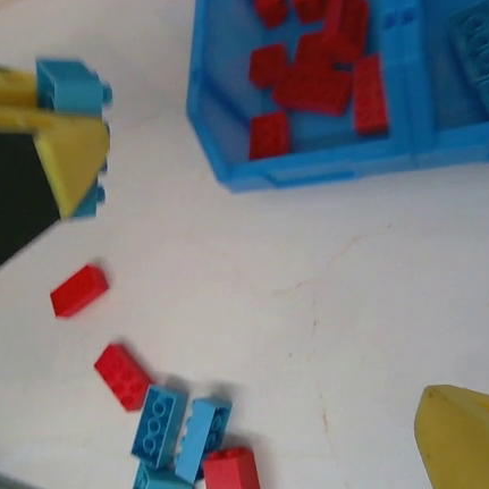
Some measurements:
Q1. The light blue lego at [207, 424] — how long is it in centimeters?
A1. 6.8 cm

Q2. Checking: how far is the light blue lego at [207, 424] from the red lego at [232, 473] in centimeters?
A2. 4.0 cm

